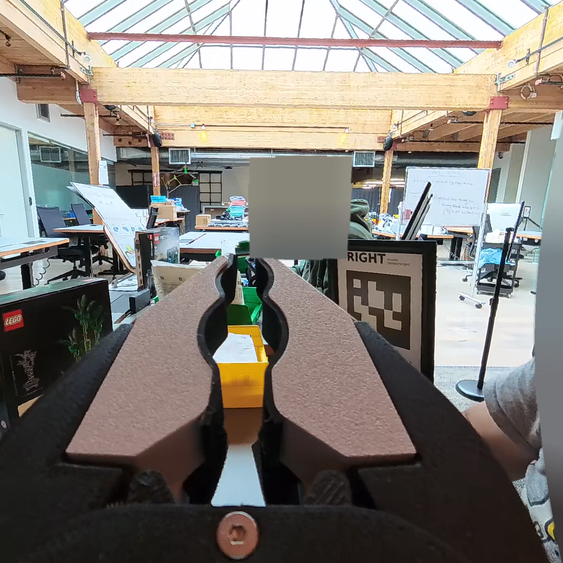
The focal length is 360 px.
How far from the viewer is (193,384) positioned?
0.08m

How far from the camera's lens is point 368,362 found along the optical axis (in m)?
0.09

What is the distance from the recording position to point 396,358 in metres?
0.09

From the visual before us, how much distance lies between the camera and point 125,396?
0.236 ft

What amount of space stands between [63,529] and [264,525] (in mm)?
29

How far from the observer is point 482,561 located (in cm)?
5.3

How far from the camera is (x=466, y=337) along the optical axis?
3.31 meters

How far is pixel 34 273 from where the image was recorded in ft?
15.17

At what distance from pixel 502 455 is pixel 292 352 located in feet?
1.60

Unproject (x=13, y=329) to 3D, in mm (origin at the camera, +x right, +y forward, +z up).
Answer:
(-354, 437, -64)

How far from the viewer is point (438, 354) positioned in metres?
2.92

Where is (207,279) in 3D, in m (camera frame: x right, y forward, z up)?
(-0.024, 0.112, 0.001)

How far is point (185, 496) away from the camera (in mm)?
440

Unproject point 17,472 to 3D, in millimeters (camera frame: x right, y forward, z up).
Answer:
(-46, 57, -33)

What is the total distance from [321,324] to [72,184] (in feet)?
5.30
